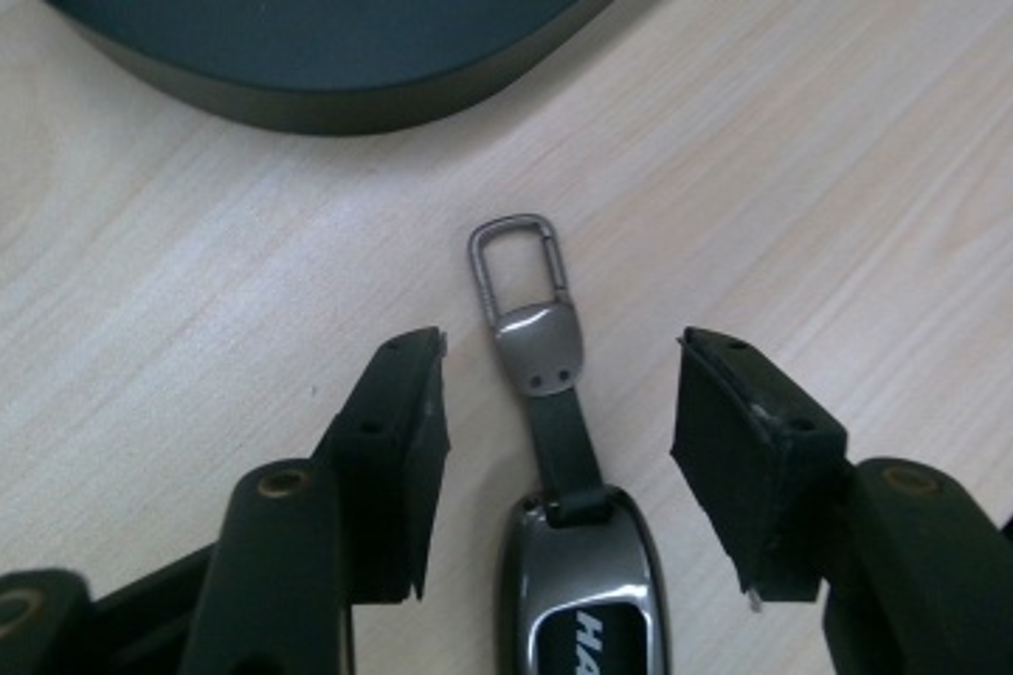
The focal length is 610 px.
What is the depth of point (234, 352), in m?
0.137
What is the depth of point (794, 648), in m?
0.162
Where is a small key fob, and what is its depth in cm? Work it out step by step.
Pixel: (583, 625)
Opposite edges: (502, 580), (659, 580)
Apparent span = 659 - 502 = 157 px
True span ≈ 3.5 cm
Distance = focal length * true span / apparent span = 610 * 3.5 / 157 = 13.6 cm
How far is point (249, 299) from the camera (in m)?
0.138
